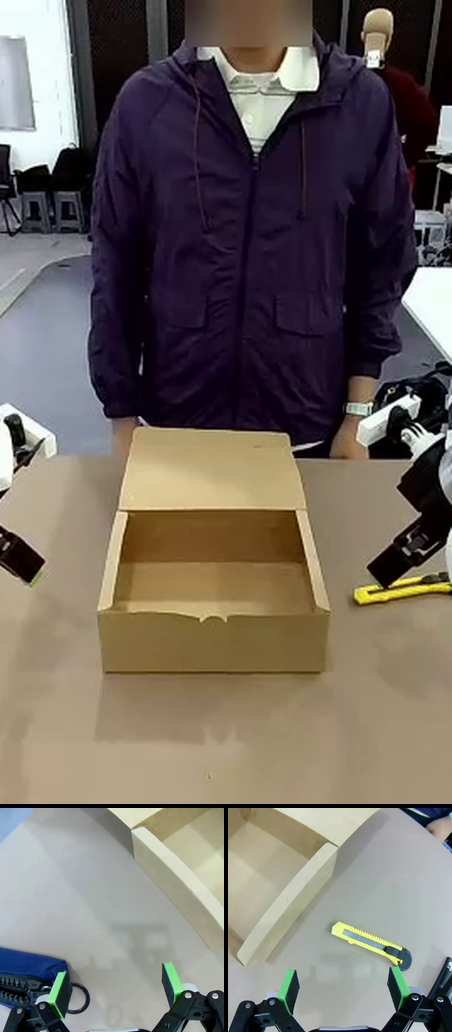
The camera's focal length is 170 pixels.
Prompt: Is the yellow utility knife at (371, 943) farther from the camera than the surface at (335, 847)?
Response: yes

Prompt: Kindly provide the distance between the yellow utility knife at (371, 943) and the surface at (335, 847). Report lengths in inches.
Response: 6.1

Prompt: closer one? the surface at (231, 848) / the surface at (400, 1023)
Response: surface at (400, 1023)

Prompt: What is the depth value of the surface at (408, 1007), in inches?
Response: 3.3

Prompt: Estimate how far from the lens the surface at (414, 858) is. Report lengths in inches.
Response: 12.4

Prompt: What distance separates the surface at (248, 940) from the camera, in inches?
Response: 6.4

Prompt: Compute the norm of the vector from the surface at (231, 848) to the surface at (408, 1007). Report lengths in inches.
Response: 14.4

